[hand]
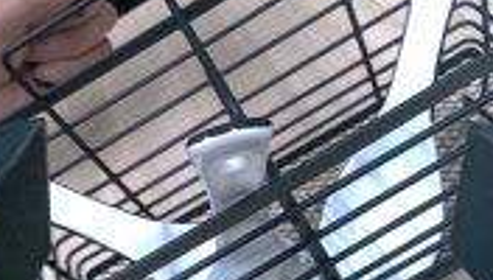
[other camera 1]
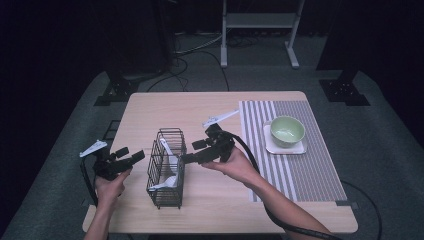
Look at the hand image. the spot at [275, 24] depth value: 14.7 inches
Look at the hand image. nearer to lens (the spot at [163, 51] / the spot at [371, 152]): the spot at [371, 152]
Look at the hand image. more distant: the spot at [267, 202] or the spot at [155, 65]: the spot at [155, 65]
